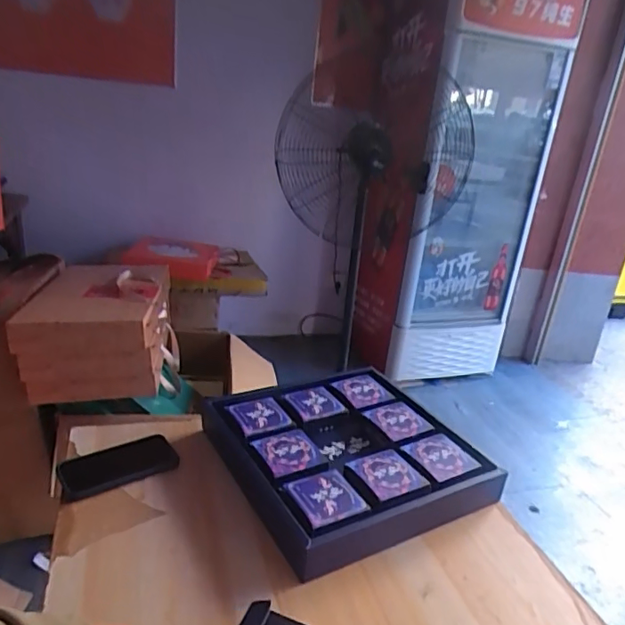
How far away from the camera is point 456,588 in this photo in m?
0.666

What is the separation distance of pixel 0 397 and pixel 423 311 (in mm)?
1916

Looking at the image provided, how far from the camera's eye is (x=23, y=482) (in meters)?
1.473

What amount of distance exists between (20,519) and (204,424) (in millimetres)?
987

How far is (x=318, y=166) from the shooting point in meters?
1.878

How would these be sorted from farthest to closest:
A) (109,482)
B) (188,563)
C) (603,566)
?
1. (603,566)
2. (109,482)
3. (188,563)

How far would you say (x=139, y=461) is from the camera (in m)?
0.800

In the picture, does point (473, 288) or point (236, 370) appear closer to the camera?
point (236, 370)

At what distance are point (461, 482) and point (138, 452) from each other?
0.477 m

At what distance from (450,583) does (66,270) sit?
53.39 inches

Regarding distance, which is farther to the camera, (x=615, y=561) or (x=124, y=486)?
(x=615, y=561)

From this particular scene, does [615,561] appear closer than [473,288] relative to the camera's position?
Yes

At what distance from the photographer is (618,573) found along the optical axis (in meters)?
1.823

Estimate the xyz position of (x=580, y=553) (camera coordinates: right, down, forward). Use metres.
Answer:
(0.937, 0.841, 1.892)

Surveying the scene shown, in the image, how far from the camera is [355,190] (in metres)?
1.981

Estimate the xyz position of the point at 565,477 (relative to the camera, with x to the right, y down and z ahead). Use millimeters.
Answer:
(1074, 700, 2299)

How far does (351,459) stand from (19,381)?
93.0cm

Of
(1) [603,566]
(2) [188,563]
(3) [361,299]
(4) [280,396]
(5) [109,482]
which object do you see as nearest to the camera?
(2) [188,563]

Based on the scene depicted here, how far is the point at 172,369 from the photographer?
1616mm

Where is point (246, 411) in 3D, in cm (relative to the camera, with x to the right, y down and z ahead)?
(-10.7, 16.0, 87.5)

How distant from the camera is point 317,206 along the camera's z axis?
2053mm

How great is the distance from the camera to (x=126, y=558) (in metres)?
0.651

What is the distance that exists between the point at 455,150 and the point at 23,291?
1770mm
